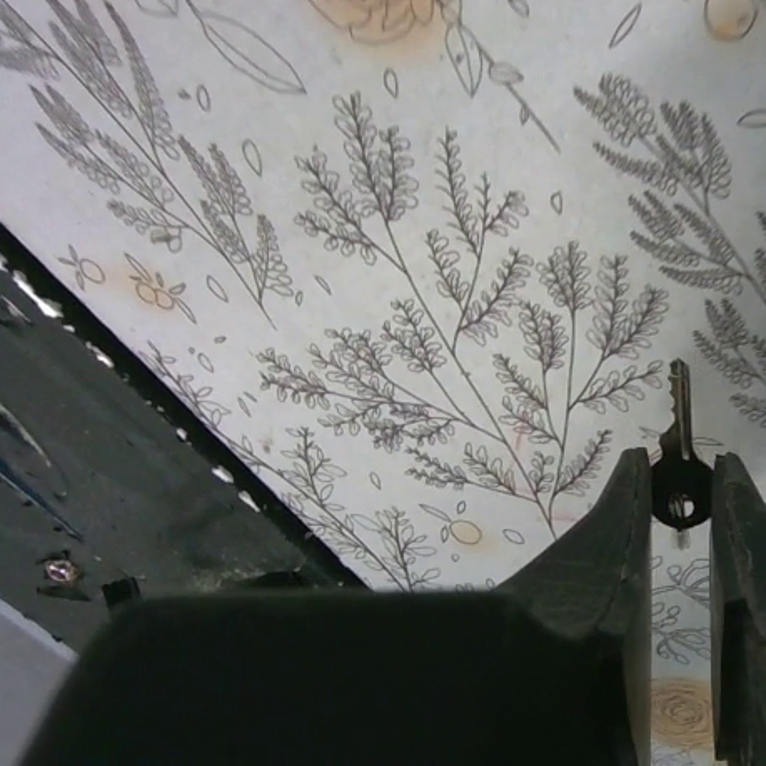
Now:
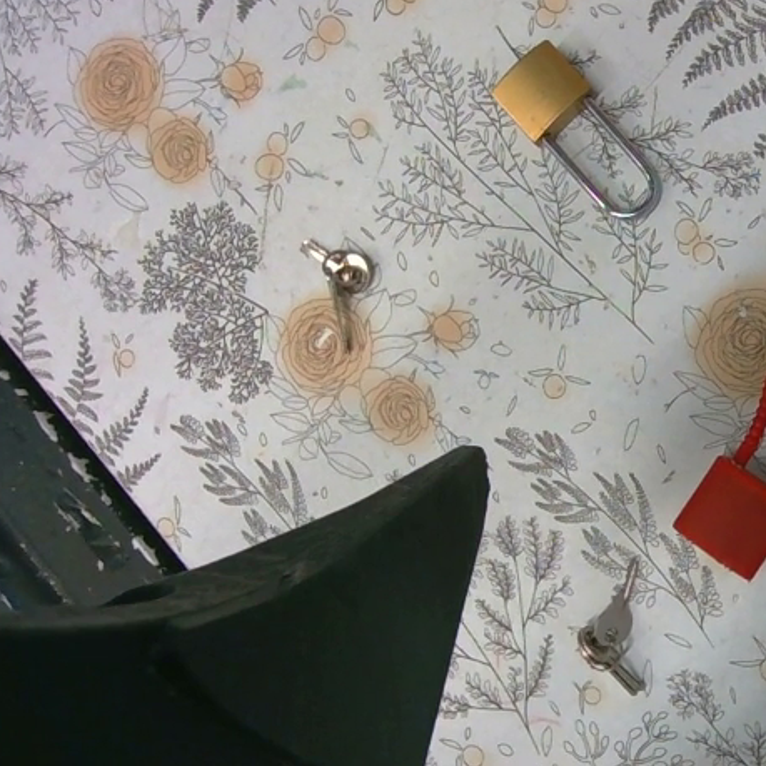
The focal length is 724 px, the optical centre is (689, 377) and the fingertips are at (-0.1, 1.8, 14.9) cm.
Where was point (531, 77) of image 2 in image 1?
out of view
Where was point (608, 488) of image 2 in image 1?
out of view
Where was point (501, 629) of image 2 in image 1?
[530, 403]
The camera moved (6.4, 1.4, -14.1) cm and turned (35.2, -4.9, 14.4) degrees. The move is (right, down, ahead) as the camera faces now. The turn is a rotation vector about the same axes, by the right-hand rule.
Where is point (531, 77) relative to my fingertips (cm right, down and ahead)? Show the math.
Match in image 1: out of view, so can't triangulate
Depth by eye ≈ 26.4 cm
Right of the camera = (x − centre x) × depth / focal length = (531 − 689) × 26.4 / 724 = -5.8 cm
Down from the camera = (y − centre y) × depth / focal length = (77 − 377) × 26.4 / 724 = -10.9 cm
Offset = (right, down, depth) − fingertips = (-5.8, -10.9, 26.4) − (-0.1, 1.8, 14.9) = (-5.7, -12.7, 11.5) cm
Between the fingers? no
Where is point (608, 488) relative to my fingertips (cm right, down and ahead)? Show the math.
Match in image 1: out of view, so can't triangulate
Depth by eye ≈ 27.3 cm
Right of the camera = (x − centre x) × depth / focal length = (608 − 689) × 27.3 / 724 = -3.1 cm
Down from the camera = (y − centre y) × depth / focal length = (488 − 377) × 27.3 / 724 = 4.2 cm
Offset = (right, down, depth) − fingertips = (-3.1, 4.2, 27.3) − (-0.1, 1.8, 14.9) = (-3.0, 2.4, 12.4) cm
Between the fingers? no
